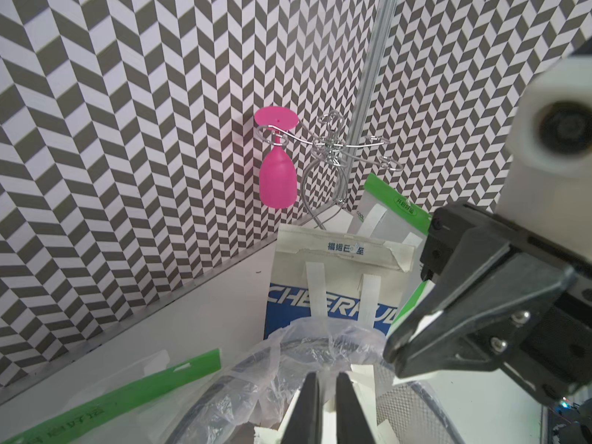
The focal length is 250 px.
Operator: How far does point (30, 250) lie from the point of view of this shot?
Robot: ~353 millimetres.
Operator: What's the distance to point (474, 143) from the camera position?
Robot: ~594 millimetres.
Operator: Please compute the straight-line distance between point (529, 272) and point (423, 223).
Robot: ~337 millimetres.
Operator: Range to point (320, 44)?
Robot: ~536 millimetres.
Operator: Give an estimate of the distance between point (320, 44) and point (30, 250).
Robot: ~580 millimetres.
